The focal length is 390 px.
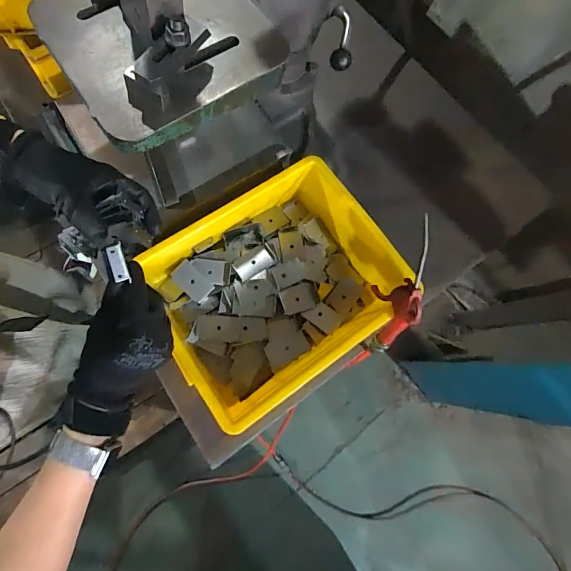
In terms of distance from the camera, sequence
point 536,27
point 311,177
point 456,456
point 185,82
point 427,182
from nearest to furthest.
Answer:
1. point 185,82
2. point 311,177
3. point 427,182
4. point 536,27
5. point 456,456

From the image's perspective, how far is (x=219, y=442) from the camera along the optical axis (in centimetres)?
61.3

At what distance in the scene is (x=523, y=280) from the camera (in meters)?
1.40

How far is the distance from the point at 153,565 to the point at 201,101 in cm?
134.8

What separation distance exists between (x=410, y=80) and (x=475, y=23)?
39.0cm

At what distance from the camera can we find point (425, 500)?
4.633 ft

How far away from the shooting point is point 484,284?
1.50 meters

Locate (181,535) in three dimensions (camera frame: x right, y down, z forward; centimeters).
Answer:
(-32.7, 73.0, 126.6)

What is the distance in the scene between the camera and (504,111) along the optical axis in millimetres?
1113

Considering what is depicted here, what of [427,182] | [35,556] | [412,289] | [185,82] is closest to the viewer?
[35,556]

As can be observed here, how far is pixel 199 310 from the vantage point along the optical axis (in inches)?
24.07

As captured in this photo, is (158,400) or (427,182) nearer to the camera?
(427,182)

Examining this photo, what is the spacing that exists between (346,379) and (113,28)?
1295 millimetres

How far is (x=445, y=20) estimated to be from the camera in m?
1.04

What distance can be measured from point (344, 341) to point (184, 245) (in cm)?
26.1

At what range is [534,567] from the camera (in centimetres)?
147.2

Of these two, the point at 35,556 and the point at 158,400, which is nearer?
the point at 35,556

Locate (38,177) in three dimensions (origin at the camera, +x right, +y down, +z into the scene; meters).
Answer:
(-0.225, -0.098, 0.309)

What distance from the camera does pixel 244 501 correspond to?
1.30 metres

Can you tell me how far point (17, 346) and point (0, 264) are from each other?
0.19 meters

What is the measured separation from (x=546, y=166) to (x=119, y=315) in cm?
122.6

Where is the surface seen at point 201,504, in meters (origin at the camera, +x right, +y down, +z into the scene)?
(-0.275, 0.658, 1.297)

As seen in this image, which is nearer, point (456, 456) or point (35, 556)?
point (35, 556)
